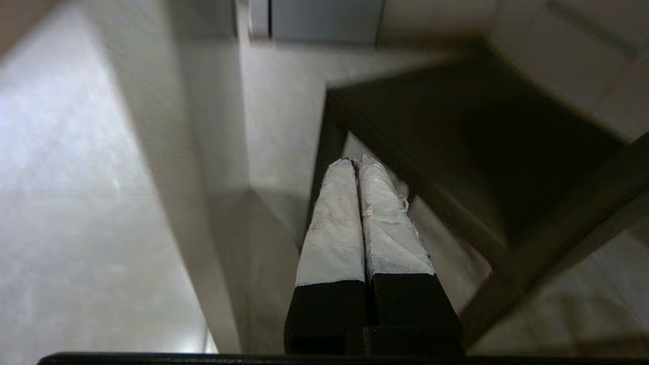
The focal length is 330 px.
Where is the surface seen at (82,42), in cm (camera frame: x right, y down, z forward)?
(-142.4, -84.8, 192.2)

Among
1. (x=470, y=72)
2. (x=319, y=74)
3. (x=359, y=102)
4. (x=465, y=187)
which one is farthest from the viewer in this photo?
(x=319, y=74)

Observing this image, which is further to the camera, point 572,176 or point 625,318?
point 625,318

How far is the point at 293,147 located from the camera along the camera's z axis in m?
1.411

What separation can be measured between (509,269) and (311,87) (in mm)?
1564

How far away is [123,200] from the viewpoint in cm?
110.4

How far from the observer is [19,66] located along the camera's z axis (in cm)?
164.0

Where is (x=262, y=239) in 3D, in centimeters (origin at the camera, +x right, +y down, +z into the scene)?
(-19.7, 16.7, 104.2)

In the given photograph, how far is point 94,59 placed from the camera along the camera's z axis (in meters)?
1.798

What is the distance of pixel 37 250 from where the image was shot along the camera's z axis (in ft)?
3.056

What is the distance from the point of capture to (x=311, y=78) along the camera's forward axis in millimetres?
1859

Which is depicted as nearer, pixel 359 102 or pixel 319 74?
pixel 359 102

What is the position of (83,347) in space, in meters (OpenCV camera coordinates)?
(-0.559, 0.372, 0.756)

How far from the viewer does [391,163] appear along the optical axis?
1.665 feet

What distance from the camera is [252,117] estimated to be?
1532mm

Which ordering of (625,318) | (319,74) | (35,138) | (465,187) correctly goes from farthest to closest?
(319,74) > (35,138) > (625,318) > (465,187)

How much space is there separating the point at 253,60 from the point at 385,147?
167.0 centimetres

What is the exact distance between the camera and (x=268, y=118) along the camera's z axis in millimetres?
1541

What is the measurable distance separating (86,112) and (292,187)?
1008 millimetres

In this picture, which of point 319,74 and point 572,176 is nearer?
point 572,176

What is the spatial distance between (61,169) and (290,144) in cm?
84.4

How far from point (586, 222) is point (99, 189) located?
4.294 ft

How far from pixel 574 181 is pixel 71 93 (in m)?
1.930
